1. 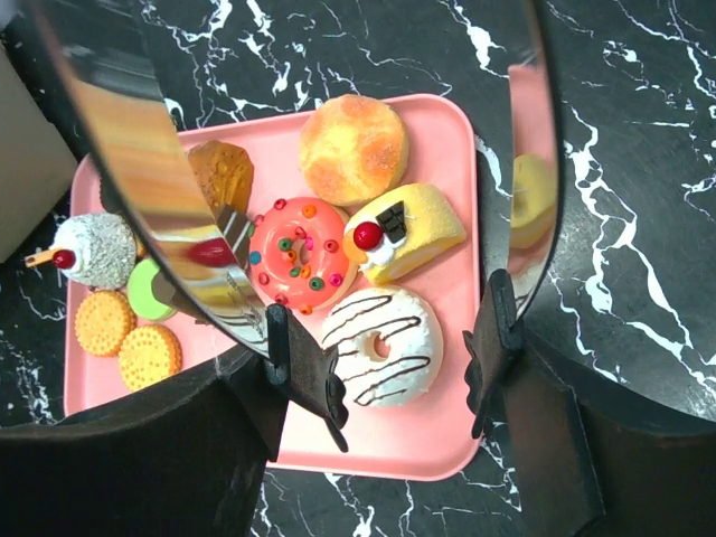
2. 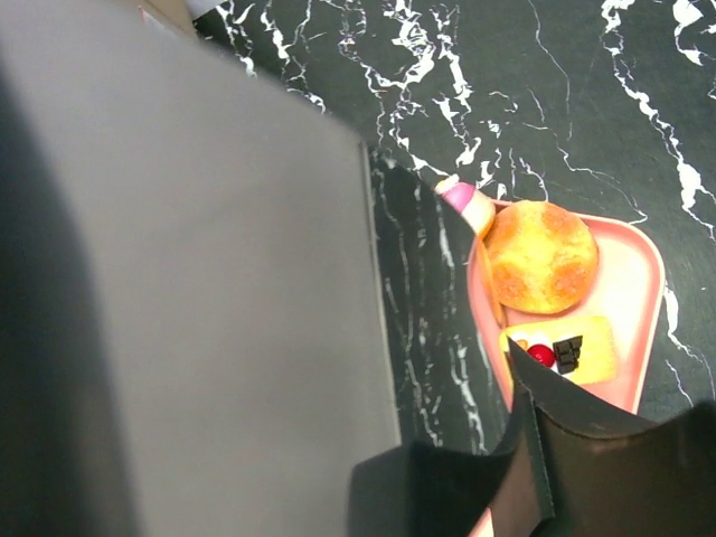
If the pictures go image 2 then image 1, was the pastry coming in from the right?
yes

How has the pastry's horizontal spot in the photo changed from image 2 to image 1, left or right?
left

